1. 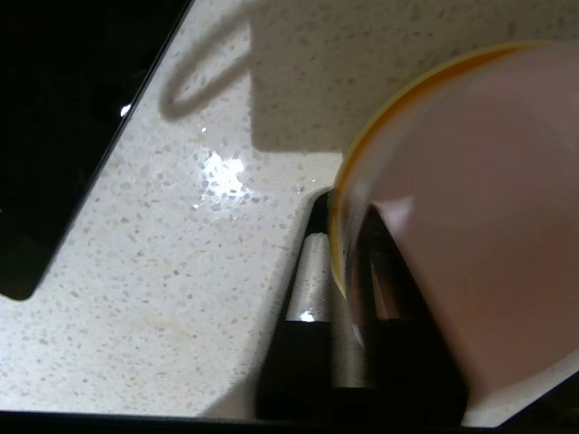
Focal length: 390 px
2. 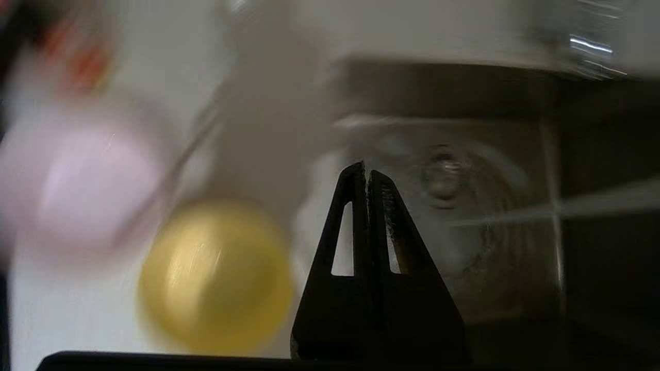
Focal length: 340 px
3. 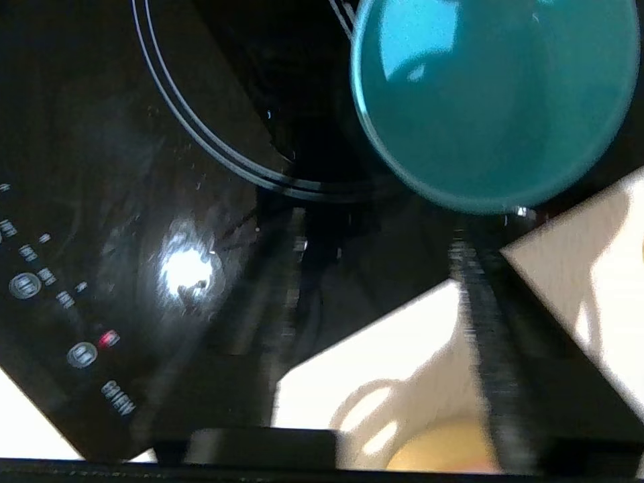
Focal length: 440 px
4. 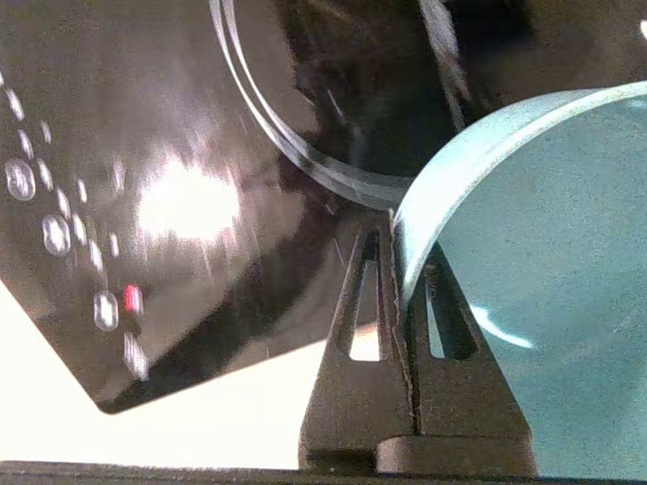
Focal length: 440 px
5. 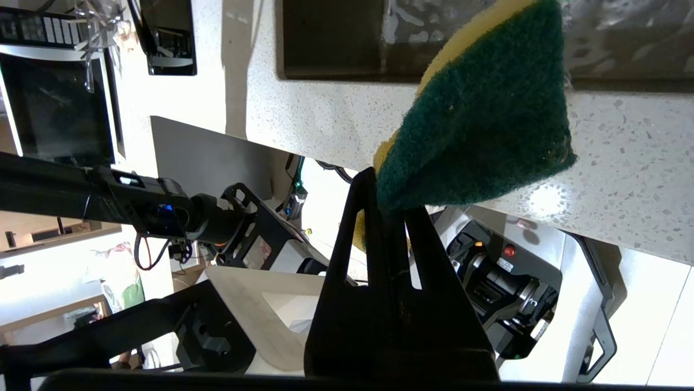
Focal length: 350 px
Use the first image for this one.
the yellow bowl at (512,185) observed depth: 158 mm.
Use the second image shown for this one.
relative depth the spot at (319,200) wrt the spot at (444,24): -58 mm.
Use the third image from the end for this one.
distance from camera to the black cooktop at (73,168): 222 mm.
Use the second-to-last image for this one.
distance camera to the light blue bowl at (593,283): 163 mm.
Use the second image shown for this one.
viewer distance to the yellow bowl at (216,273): 319 mm.
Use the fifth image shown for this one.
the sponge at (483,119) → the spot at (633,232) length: 218 mm.
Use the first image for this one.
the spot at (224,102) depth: 170 mm.
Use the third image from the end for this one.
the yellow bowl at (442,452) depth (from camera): 259 mm.
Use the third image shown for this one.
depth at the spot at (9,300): 237 mm.
